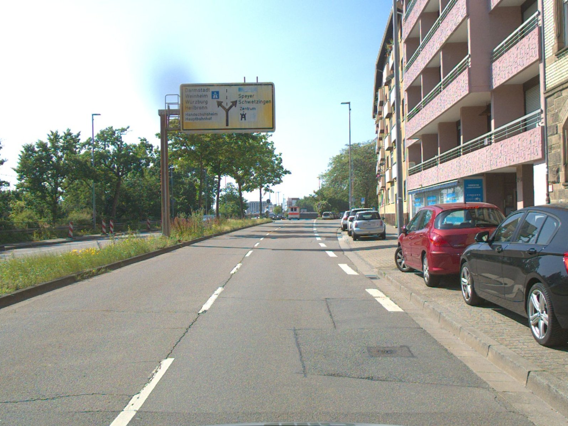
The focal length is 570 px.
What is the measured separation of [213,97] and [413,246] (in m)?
17.2

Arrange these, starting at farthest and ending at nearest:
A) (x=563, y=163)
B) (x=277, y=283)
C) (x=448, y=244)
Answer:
(x=563, y=163), (x=277, y=283), (x=448, y=244)

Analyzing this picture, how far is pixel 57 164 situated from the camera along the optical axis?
44.9 metres

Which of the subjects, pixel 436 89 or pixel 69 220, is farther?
pixel 69 220

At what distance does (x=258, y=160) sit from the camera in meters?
63.5

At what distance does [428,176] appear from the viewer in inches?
1276

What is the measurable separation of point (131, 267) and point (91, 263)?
1.62m

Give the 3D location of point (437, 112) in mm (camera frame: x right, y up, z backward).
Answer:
(7091, 4444, -26472)

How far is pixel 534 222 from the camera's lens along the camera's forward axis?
680 centimetres

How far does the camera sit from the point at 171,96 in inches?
1069

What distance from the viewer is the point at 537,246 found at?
20.8ft

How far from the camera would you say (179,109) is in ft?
90.4

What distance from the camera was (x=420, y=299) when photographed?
9666mm

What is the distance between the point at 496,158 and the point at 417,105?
46.3 ft

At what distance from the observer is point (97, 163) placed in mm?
57545

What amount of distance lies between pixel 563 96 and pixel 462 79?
23.4 ft

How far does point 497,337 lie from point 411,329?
133 cm

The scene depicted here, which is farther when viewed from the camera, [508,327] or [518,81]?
[518,81]

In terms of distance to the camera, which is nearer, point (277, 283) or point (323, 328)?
point (323, 328)

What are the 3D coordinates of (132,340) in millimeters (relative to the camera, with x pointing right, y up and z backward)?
(-1840, -1488, -6977)

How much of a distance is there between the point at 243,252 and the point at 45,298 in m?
12.4

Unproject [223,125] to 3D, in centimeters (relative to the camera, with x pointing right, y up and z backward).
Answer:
(-288, 394, -2714)

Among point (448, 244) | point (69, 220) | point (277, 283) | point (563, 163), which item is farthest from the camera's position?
point (69, 220)
